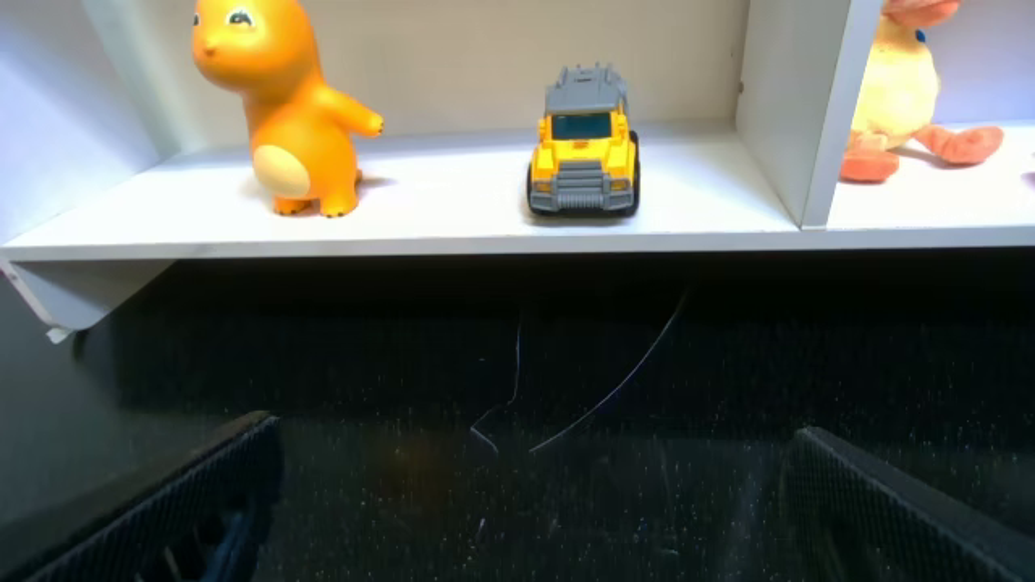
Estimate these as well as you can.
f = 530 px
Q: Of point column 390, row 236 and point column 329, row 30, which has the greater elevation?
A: Point column 329, row 30.
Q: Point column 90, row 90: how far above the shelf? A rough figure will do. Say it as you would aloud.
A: Seven centimetres.
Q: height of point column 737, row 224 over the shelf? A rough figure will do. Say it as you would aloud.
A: Zero centimetres.
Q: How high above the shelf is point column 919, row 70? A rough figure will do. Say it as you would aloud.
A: Five centimetres.
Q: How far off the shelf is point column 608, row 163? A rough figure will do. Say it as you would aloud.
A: Four centimetres.
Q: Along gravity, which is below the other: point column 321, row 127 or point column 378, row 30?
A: Point column 321, row 127.
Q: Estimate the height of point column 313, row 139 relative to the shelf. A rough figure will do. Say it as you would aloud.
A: Five centimetres.
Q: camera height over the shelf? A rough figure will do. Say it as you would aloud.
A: Fifteen centimetres.
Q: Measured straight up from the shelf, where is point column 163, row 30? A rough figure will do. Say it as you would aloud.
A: Eleven centimetres.
